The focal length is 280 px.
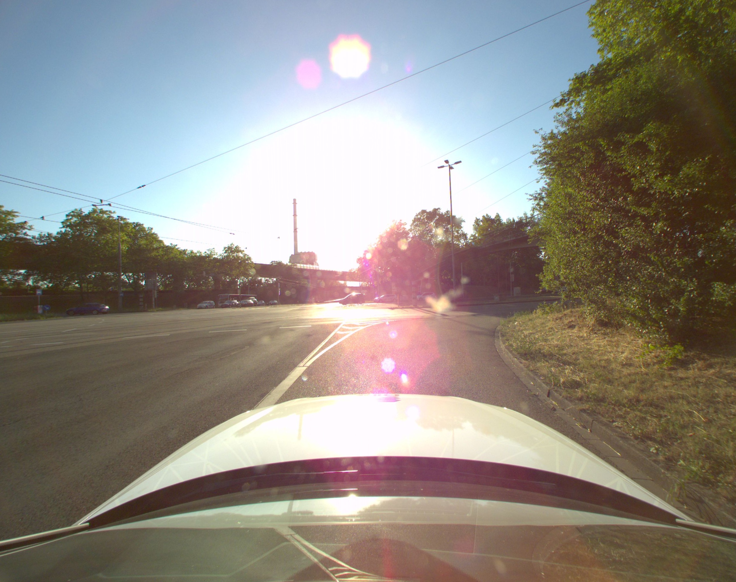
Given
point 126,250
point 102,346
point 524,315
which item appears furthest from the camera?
point 126,250

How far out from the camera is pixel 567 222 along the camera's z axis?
7552 mm

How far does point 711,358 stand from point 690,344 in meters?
0.75

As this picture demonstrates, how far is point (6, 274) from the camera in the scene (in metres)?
42.8

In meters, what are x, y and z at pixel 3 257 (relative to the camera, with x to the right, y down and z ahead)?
(-63.98, -5.38, 47.65)

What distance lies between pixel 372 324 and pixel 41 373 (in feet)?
34.1

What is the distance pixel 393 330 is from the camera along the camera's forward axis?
11104 mm

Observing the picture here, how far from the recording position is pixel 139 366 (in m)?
6.24

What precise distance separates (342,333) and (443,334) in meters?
3.81

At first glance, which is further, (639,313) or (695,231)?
(639,313)

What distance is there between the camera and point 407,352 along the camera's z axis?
703cm

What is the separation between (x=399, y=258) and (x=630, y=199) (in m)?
65.3

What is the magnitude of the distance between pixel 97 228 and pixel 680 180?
66.3 m

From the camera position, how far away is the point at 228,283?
80.0 m

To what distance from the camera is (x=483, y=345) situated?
783cm

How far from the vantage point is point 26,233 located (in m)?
48.3

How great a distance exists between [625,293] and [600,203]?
5.92ft

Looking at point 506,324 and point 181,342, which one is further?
point 506,324

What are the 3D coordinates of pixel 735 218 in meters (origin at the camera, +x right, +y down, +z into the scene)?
(4.46, -0.86, 3.38)

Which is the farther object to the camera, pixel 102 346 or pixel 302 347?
pixel 102 346

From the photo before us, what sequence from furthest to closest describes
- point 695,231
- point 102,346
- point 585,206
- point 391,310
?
point 391,310
point 102,346
point 585,206
point 695,231

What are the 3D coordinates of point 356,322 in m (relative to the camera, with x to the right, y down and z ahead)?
(-0.89, 1.73, 14.70)

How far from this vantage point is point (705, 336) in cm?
453
